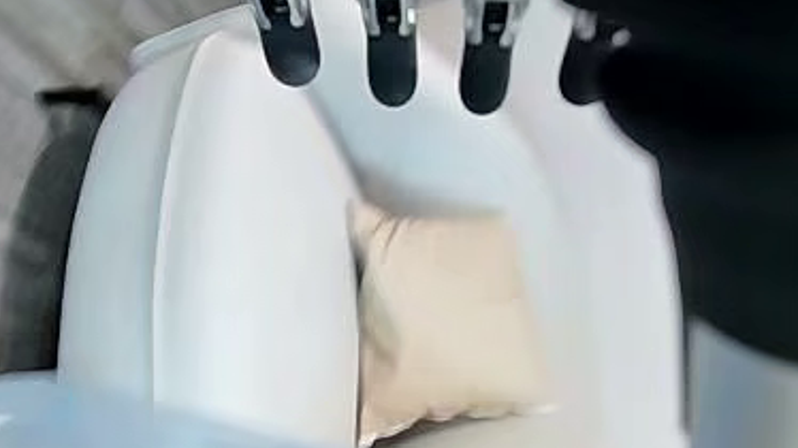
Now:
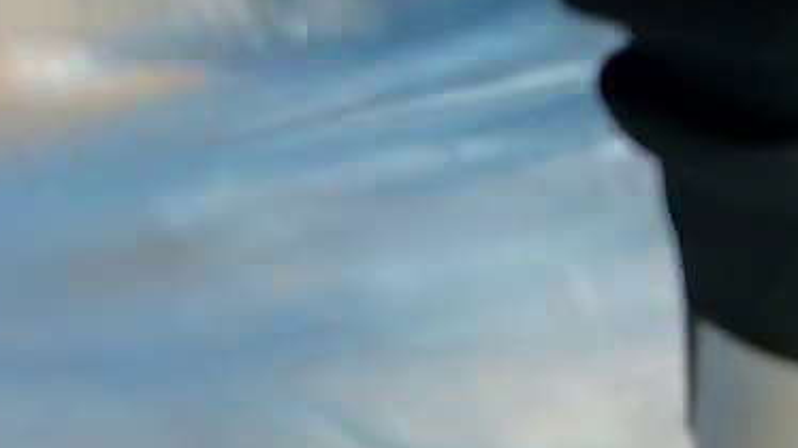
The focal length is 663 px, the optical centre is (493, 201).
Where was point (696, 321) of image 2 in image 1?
on the gripper
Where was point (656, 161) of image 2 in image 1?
on the gripper
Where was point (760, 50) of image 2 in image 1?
on the gripper
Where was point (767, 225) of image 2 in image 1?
on the gripper
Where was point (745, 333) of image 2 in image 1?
on the gripper
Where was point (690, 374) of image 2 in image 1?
on the gripper
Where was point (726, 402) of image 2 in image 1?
on the gripper
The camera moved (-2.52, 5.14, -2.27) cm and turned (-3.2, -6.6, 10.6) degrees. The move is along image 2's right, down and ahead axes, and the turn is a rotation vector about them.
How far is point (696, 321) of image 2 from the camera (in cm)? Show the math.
Match in image 1: it moves with the camera, so can't triangulate
Estimated depth ≈ 9.9 cm
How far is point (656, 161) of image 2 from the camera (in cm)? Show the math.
Match in image 1: it moves with the camera, so can't triangulate
Estimated depth ≈ 9.1 cm
